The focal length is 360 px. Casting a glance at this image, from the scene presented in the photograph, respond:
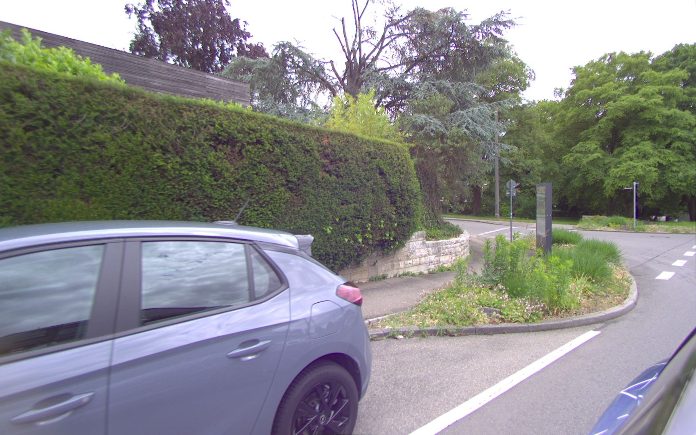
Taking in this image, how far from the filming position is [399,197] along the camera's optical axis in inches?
293

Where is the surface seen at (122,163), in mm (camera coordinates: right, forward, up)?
(-2559, 4166, 558)

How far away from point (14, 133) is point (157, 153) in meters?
1.29

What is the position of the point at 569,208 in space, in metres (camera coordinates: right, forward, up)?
(32.74, 52.04, 0.72)

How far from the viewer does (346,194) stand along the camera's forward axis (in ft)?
20.8

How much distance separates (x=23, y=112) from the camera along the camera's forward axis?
3620 mm

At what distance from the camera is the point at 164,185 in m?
4.46

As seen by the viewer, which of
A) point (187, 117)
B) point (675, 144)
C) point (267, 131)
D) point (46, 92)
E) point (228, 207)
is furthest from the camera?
point (675, 144)

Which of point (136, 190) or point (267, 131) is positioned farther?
point (267, 131)

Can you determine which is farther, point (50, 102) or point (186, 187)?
point (186, 187)

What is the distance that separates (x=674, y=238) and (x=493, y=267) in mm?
17393

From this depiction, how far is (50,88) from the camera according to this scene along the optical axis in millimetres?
3786

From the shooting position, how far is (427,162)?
1069cm

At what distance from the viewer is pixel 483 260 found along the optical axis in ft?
21.3

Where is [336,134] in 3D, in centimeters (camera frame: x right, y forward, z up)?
(-11, 628, 132)

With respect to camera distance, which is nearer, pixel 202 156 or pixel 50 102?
pixel 50 102

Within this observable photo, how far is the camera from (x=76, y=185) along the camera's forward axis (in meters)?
3.89

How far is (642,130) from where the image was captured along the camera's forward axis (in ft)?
97.4

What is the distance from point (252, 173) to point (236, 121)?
2.39 feet

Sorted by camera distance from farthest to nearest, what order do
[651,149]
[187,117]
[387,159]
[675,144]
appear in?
[675,144]
[651,149]
[387,159]
[187,117]

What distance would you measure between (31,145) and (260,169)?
8.44ft

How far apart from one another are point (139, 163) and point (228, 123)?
1234 millimetres

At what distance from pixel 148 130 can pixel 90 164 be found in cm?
73
